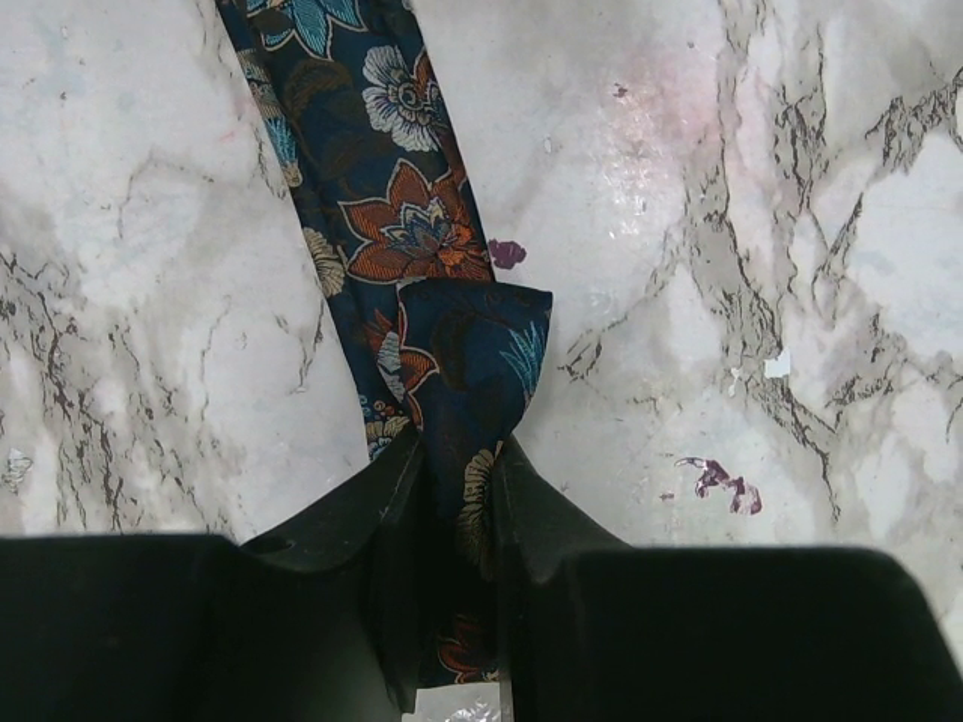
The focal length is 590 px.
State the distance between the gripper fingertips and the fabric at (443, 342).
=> 3.7 cm.
